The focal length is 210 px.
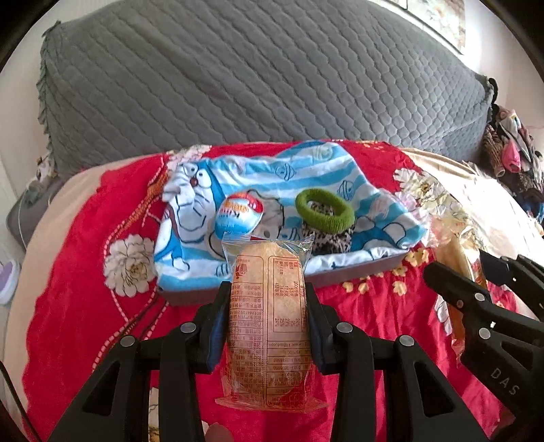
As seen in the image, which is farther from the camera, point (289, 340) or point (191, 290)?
point (191, 290)

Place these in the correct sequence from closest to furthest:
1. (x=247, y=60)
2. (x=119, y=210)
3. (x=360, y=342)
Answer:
(x=360, y=342)
(x=119, y=210)
(x=247, y=60)

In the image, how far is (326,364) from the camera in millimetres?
64

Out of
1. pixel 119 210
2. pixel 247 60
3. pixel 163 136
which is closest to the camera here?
pixel 119 210

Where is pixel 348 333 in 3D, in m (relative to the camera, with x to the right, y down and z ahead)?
(0.031, 0.040, 0.072)

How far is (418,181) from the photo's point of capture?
0.374 meters

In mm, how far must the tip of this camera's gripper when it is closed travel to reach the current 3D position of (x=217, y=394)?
131

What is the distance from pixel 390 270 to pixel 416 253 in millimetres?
56

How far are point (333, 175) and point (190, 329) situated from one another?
13.60 inches

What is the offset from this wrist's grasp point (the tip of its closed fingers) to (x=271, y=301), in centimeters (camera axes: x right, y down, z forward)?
(0.2, -0.3, -3.6)

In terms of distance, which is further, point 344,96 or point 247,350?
point 344,96

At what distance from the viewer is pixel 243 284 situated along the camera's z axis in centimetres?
9.8

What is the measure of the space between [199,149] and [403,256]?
1.480ft

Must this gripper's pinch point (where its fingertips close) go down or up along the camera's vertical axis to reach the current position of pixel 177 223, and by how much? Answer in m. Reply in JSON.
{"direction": "up", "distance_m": 0.047}

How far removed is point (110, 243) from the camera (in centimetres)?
24.2

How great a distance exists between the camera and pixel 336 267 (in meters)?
0.212

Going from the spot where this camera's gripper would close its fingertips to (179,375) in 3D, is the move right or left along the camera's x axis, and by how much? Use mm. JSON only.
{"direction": "left", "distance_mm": 28}

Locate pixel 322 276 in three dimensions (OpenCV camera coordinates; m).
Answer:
(0.056, 0.046, 0.214)

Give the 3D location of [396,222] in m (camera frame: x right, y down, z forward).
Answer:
(0.168, -0.013, 0.239)

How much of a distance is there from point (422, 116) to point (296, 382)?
3.001 feet

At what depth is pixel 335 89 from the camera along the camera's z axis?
48.6 centimetres

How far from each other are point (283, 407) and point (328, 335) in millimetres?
43

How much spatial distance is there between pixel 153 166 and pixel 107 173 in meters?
0.142

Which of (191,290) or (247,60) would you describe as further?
(247,60)

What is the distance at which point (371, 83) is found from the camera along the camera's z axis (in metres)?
0.479

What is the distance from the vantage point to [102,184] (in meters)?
0.358

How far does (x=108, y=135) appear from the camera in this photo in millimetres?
415
